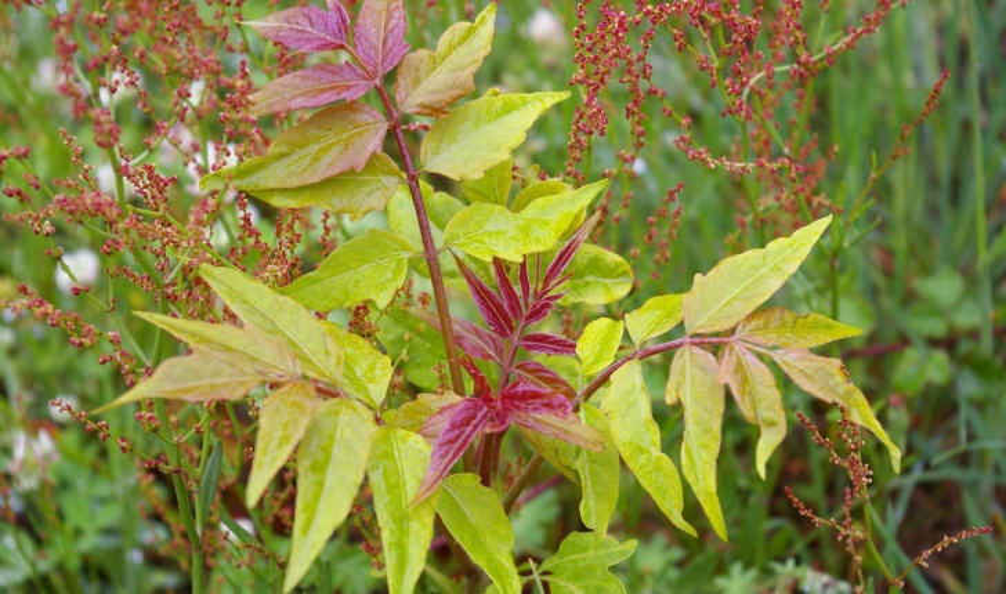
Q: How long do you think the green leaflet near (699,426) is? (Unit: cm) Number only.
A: 6
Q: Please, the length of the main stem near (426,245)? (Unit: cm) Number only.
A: 11
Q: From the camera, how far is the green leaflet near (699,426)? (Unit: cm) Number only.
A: 43
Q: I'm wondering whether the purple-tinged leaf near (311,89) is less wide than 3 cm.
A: yes
